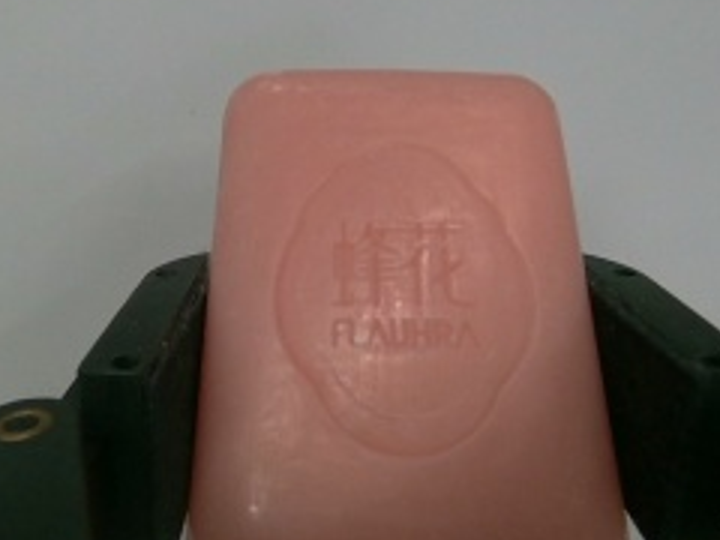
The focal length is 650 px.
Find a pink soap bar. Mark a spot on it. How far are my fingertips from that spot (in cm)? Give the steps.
Where the fingertips would meet: pixel (373, 307), depth ≈ 11.4 cm
Pink soap bar: pixel (409, 496), depth ≈ 6.9 cm
Forward = object depth - fingertip depth = 6.9 - 11.4 = -4.5 cm
Right of the fingertips ≈ 0.0 cm
Down from the fingertips ≈ 1.7 cm
Straight-line distance = √(forward² + right² + down²) = √((-4.5)² + 0.0² + 1.7²) = 4.8 cm
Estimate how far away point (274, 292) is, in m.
0.076
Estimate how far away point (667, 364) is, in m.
0.069
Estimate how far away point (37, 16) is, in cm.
18.6
